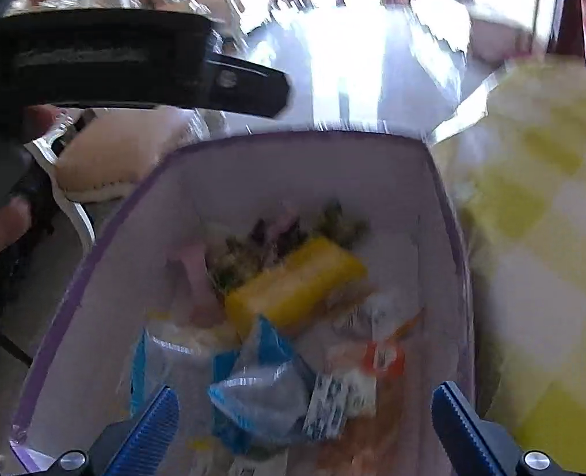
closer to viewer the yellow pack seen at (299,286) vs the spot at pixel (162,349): The spot at pixel (162,349).
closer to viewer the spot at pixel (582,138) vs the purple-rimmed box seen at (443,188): The purple-rimmed box seen at (443,188).
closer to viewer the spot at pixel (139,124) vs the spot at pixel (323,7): The spot at pixel (139,124).
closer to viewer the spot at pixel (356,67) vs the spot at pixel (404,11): The spot at pixel (356,67).
